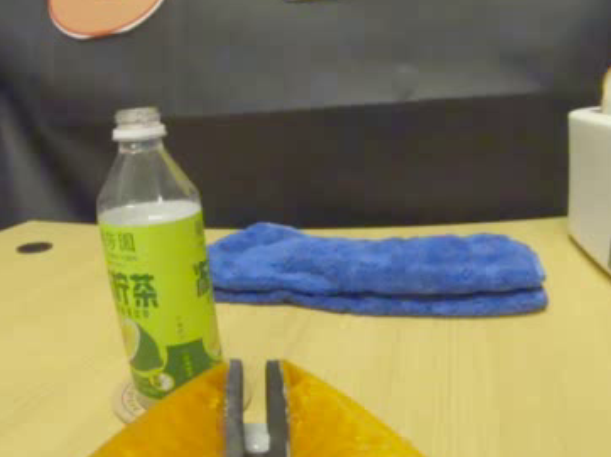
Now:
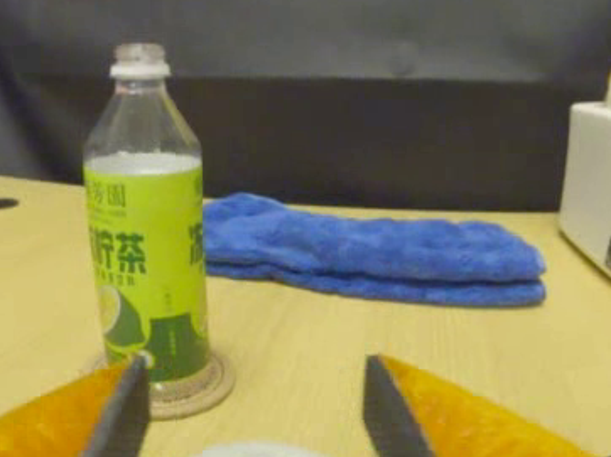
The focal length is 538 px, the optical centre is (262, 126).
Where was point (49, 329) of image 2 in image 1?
[88, 359]
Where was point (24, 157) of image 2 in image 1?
[55, 202]
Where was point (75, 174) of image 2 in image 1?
[95, 221]
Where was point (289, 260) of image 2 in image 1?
[303, 284]
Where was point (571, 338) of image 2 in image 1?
[571, 342]
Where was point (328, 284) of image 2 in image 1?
[340, 304]
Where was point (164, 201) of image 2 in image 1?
[170, 244]
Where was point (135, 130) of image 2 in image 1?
[140, 184]
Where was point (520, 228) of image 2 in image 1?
[527, 236]
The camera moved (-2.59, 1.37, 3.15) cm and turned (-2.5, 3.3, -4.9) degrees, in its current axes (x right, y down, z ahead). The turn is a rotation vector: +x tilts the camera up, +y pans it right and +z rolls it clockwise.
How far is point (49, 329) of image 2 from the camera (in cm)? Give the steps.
Match in image 1: (88, 359)
Lens distortion: too large to triangulate
Depth by eye: about 34.7 cm
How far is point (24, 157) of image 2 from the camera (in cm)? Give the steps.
Match in image 1: (55, 202)
Lens distortion: too large to triangulate
Depth by eye: about 87.6 cm
